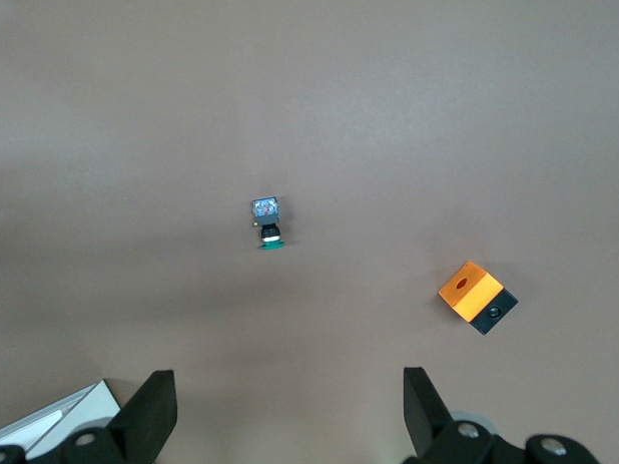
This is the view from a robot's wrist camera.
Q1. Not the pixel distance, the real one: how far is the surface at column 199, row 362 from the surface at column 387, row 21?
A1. 61 centimetres.

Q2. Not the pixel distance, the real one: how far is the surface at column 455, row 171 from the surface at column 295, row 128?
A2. 25 centimetres.

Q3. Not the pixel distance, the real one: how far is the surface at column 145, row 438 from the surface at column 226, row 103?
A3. 53 centimetres.

